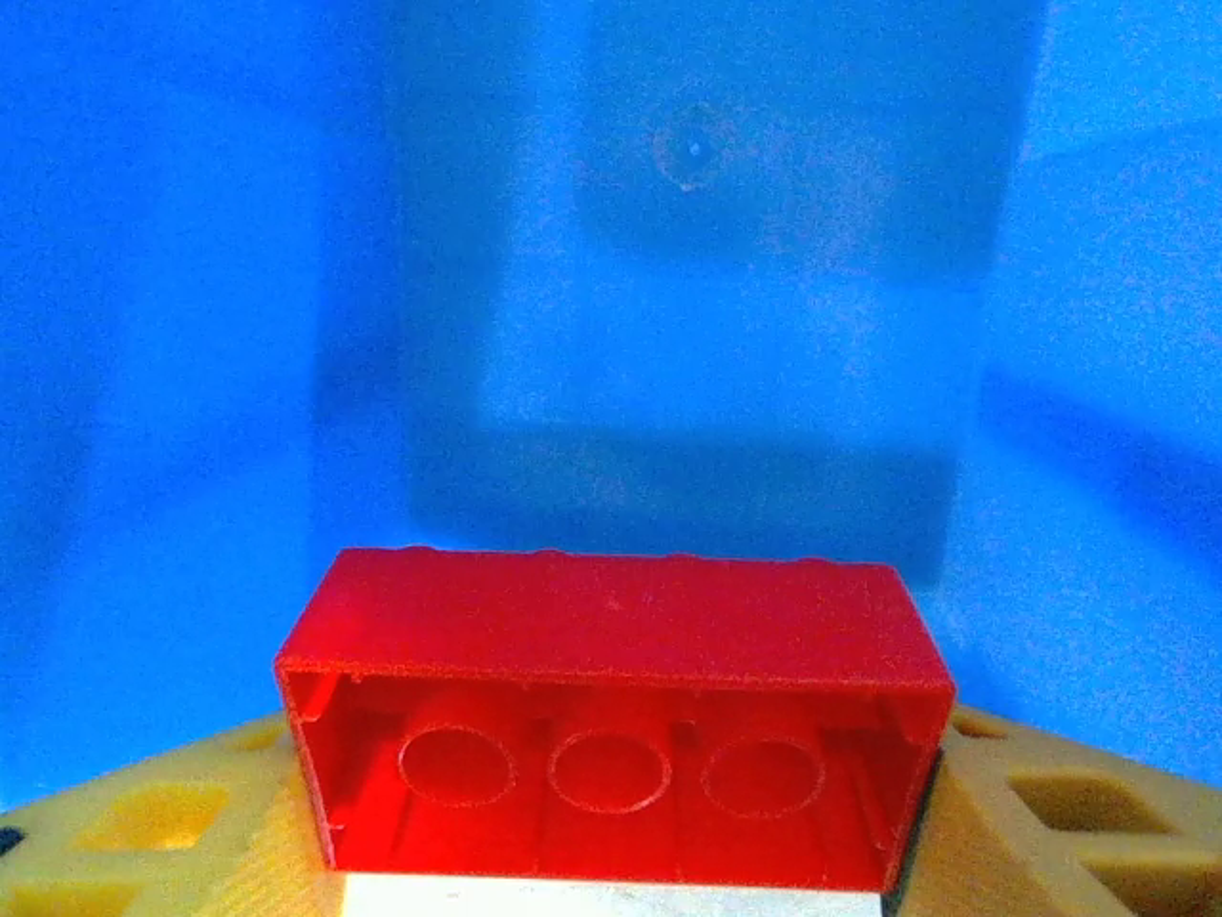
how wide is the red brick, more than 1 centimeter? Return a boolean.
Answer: true
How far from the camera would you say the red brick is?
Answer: 7.3 centimeters
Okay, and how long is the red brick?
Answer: 6.1 centimeters
